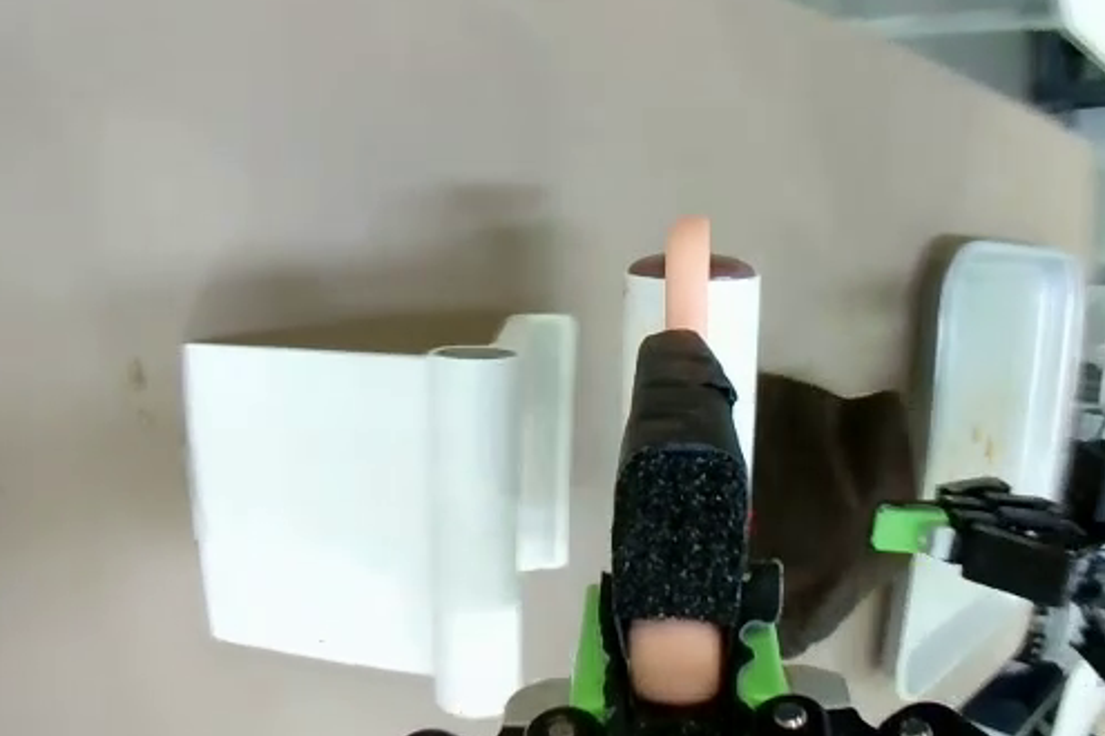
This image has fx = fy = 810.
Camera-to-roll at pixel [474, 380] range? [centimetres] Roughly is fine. 21 centimetres.
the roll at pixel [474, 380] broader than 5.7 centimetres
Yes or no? No.
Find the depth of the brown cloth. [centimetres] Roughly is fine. 45 centimetres.
